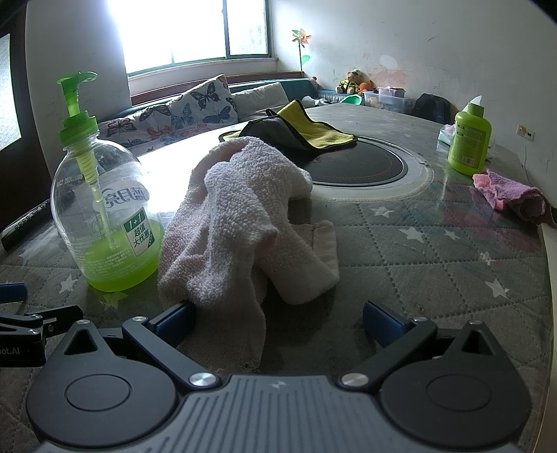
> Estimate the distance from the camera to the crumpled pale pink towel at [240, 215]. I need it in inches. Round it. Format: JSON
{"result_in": 4}
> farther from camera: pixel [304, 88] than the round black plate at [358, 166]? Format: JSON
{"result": true}
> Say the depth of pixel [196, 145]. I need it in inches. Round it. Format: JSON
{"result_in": 18}
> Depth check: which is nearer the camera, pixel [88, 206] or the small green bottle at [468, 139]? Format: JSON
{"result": "pixel [88, 206]"}
